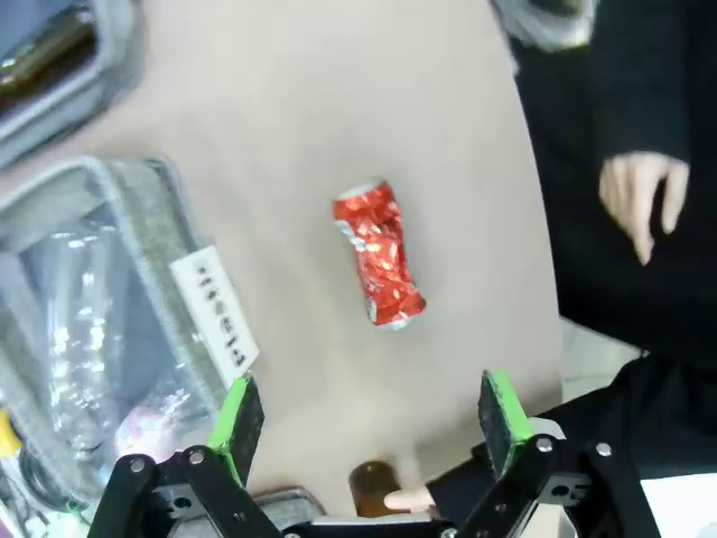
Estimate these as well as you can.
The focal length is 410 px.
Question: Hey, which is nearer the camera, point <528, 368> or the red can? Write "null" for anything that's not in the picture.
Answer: The red can

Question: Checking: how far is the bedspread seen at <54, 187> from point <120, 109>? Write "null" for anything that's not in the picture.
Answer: null

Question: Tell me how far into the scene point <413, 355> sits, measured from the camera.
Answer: About 406 mm

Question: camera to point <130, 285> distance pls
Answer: About 340 mm

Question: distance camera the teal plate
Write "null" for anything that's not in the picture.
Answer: null

